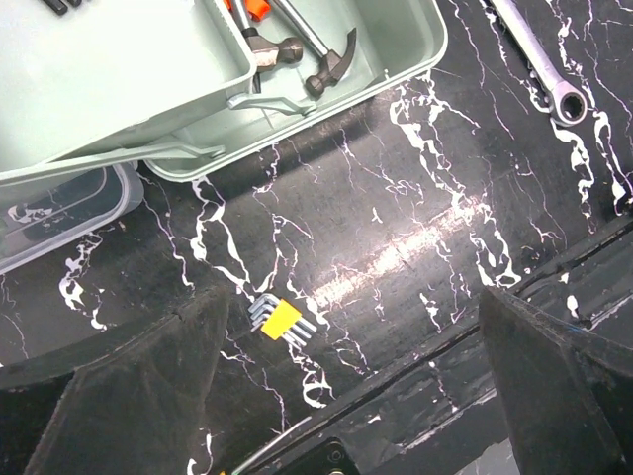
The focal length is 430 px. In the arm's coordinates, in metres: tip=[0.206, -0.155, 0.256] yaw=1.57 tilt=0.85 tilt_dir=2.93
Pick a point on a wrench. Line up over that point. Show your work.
Wrench: at (568, 103)
Where the gripper would land: (292, 247)
Error right in the image ≈ 0.278 m
Error up in the image ≈ 0.143 m
Image right, in the arm's axes = (cos(yaw), sin(yaw)) = (cos(1.57), sin(1.57)) = (0.001, 1.000)
Image up, in the arm's axes = (-sin(yaw), cos(yaw)) = (-1.000, 0.001)
Move = error right × image right + error up × image up = 0.278 × (0.001, 1.000) + 0.143 × (-1.000, 0.001) = (-0.143, 0.278) m
New position = tip + move = (0.206, -0.155) + (-0.143, 0.278) = (0.063, 0.123) m
Length of the move = √((-0.143)² + 0.278²) = 0.313 m
Already lined up (within 0.02 m)? 0.313 ≥ 0.02, so no
